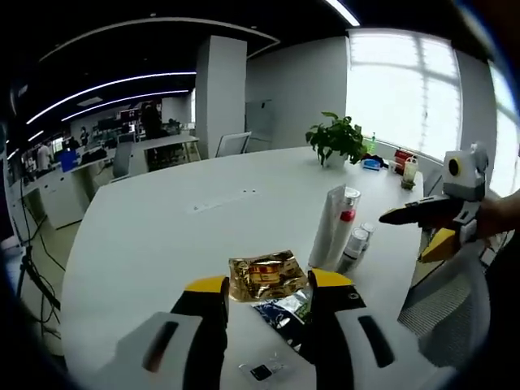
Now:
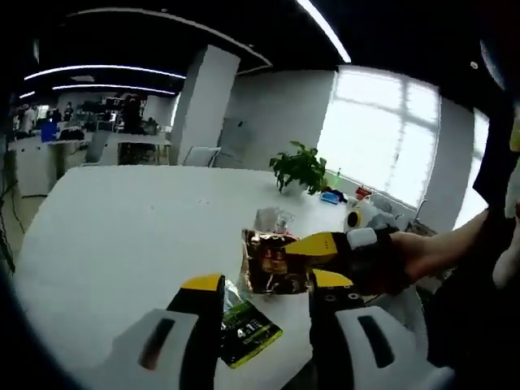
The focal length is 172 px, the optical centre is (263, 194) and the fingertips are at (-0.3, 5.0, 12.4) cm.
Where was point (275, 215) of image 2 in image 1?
[343, 194]
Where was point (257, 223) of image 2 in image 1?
[328, 206]
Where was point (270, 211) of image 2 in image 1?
[339, 191]
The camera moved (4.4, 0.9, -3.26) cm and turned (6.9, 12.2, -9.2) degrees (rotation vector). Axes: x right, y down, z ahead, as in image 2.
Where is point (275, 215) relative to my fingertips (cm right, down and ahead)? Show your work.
Match in image 1: (343, 194)
Lens distortion: too large to triangulate
Estimated depth ≈ 29.4 cm
Right of the camera = (x − centre x) × depth ÷ focal length = (275 − 263) × 29.4 ÷ 172 = 2.1 cm
Down from the camera = (y − centre y) × depth ÷ focal length = (215 − 194) × 29.4 ÷ 172 = 3.6 cm
From the fingertips = (right, down, depth) − fingertips = (2.1, 3.6, 29.4) − (-0.3, 5.0, 12.4) = (2.4, -1.4, 17.0) cm
Would the fingertips close on that exact spot? no
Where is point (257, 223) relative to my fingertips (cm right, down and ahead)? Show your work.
Match in image 1: (328, 206)
Lens distortion: too large to triangulate
Estimated depth ≈ 26.6 cm
Right of the camera ≈ -0.9 cm
Down from the camera ≈ 4.7 cm
From the fingertips = (right, down, depth) − fingertips = (-0.9, 4.7, 26.6) − (-0.3, 5.0, 12.4) = (-0.6, -0.3, 14.2) cm
Would the fingertips close on that exact spot? no
